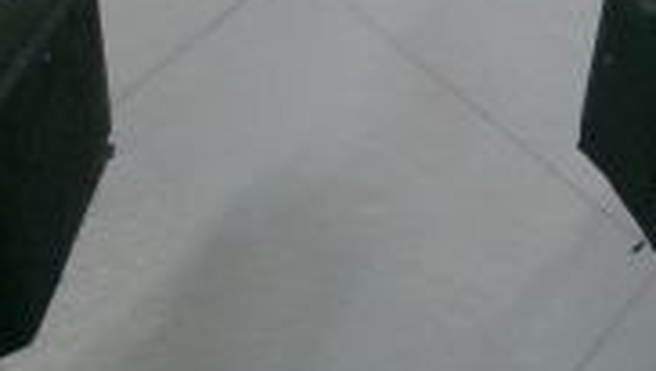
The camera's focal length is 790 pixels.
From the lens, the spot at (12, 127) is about 3.1 inches away.
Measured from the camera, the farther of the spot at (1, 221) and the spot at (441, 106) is the spot at (441, 106).
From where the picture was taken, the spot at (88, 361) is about 5.2 inches away.
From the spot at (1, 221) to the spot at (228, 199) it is 2.6 inches.
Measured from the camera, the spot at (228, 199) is 5.6 inches away.
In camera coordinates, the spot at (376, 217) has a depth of 5.6 inches.
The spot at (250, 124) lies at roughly 5.8 inches from the camera.
